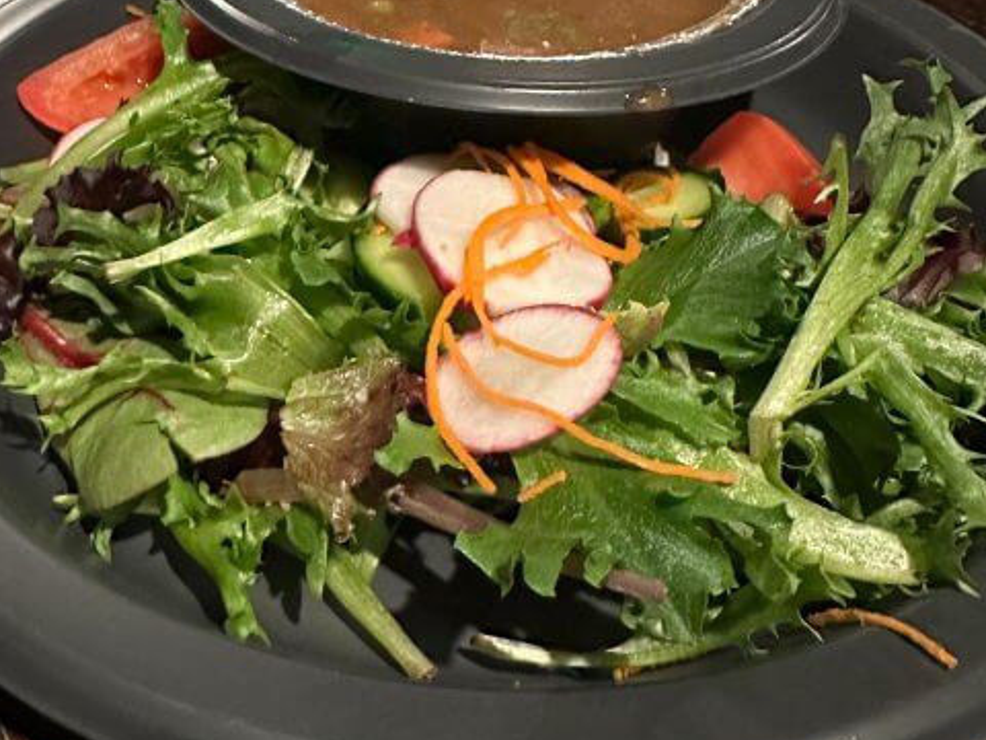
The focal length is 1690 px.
which of the red tomato wedge seen at (103, 72) and the radish slice with red rim seen at (526, 377) does the camera see from farther away the red tomato wedge
Give me the longest visible dimension of the radish slice with red rim seen at (526, 377). A rough figure will do. about 34 millimetres
What's your best estimate of how long the sliced radish seen at (506, 245) is? A rough figure will do. about 40 millimetres
